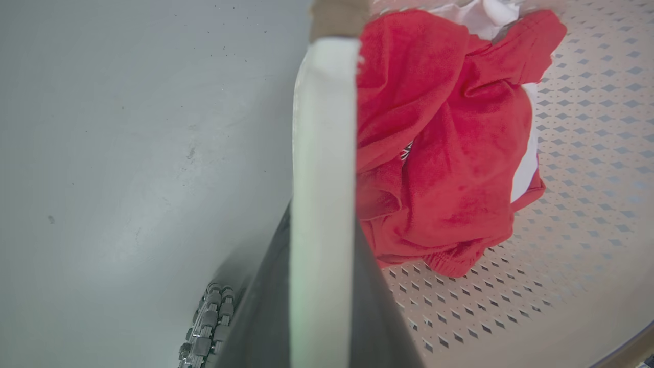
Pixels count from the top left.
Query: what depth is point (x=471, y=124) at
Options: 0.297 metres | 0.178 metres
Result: 0.178 metres
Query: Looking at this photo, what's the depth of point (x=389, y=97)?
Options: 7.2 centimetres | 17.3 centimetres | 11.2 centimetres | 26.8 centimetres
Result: 17.3 centimetres
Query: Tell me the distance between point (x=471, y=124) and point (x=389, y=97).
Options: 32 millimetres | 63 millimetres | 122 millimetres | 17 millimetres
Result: 63 millimetres
